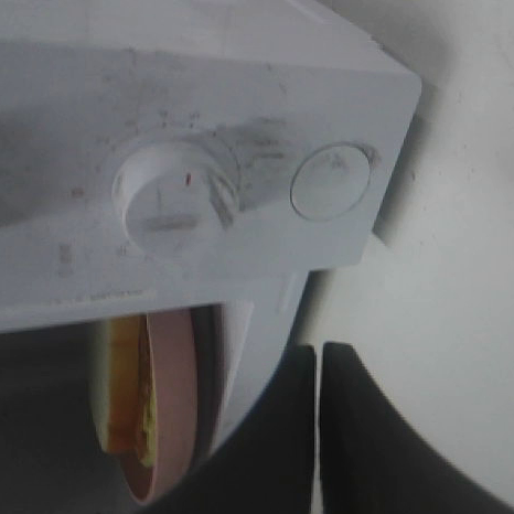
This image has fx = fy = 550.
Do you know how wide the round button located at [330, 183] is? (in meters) 0.034 m or so.
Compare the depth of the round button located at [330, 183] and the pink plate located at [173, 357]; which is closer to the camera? That's the round button.
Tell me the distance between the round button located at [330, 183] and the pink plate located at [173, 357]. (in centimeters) Straight line: 16.6 cm.
